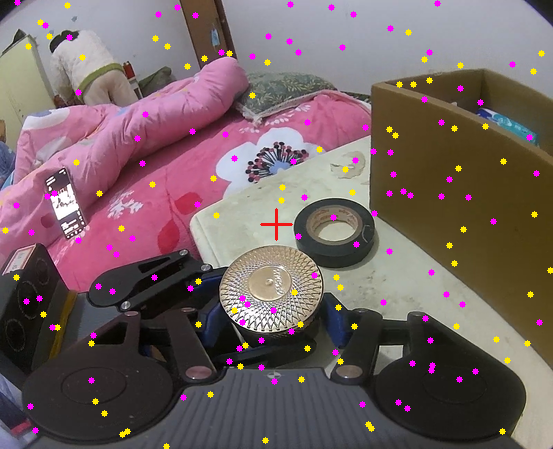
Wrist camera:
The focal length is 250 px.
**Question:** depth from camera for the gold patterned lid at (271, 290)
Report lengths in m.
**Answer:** Looks like 0.115 m.

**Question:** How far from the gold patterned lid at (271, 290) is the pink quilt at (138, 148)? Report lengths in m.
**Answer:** About 0.570 m.

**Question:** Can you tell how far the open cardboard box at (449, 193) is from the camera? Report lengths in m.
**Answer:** Approximately 0.139 m.

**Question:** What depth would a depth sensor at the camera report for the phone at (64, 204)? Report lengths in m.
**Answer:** About 0.428 m.

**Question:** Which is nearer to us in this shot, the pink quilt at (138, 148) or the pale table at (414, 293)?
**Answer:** the pale table

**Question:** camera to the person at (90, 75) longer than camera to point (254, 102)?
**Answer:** yep

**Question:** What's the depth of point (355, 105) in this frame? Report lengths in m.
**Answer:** Around 0.594 m.

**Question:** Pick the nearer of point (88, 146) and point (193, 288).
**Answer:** Looks like point (193, 288).

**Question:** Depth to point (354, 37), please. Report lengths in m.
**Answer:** Approximately 1.063 m.

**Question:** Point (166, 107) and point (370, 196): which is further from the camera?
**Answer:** Point (166, 107) is farther.

